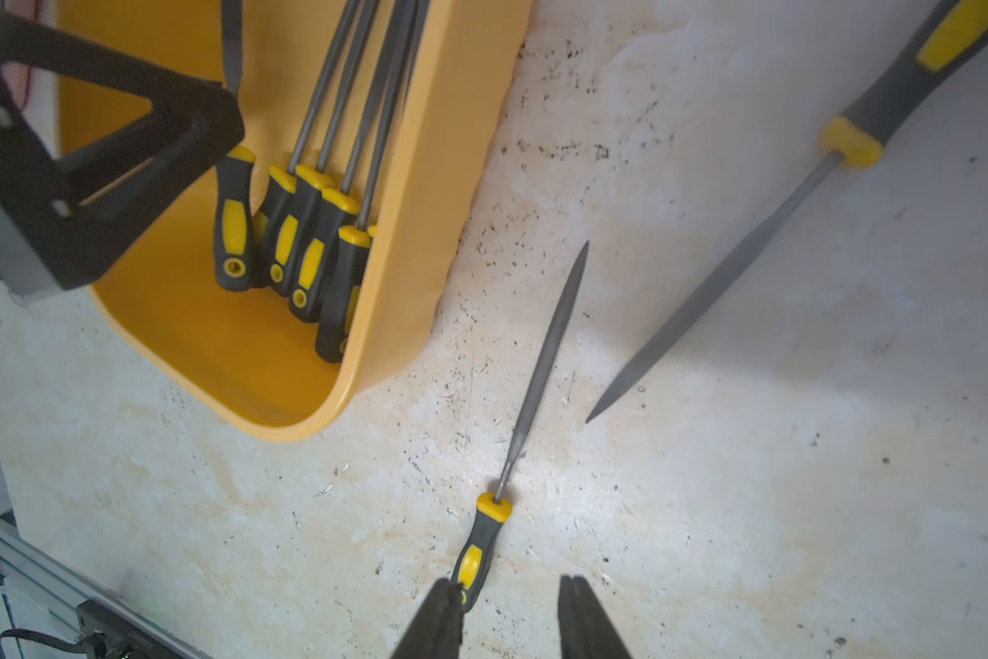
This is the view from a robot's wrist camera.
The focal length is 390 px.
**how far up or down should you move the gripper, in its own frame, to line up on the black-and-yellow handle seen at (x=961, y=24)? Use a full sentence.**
The TCP, moving up or down in the gripper frame to center on the black-and-yellow handle seen at (x=961, y=24), needs to go 11.4 centimetres up.

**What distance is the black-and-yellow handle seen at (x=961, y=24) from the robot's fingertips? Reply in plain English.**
Straight-line range from the fingertips to the black-and-yellow handle seen at (x=961, y=24): 17.0 centimetres.

